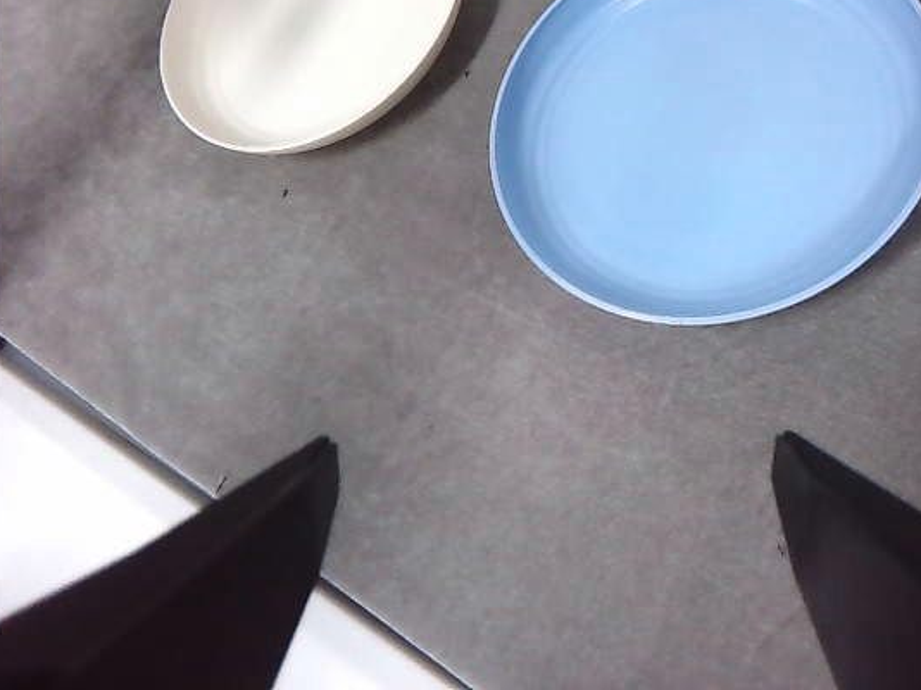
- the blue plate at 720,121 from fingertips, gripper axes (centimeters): 8 right / 1 up / 26 forward
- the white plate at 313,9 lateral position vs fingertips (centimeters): 14 left
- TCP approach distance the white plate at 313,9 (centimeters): 39
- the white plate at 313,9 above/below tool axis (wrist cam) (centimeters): 5 up
